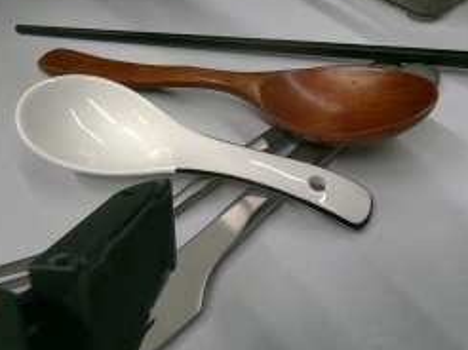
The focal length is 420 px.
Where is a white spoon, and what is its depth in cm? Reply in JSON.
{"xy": [92, 126], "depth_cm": 15.8}
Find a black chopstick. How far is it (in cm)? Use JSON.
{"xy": [457, 59], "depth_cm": 18.3}
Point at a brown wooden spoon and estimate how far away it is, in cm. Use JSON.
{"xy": [341, 105], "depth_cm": 14.9}
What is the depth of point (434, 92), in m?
0.140
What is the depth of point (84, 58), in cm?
19.6
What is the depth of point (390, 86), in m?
0.150
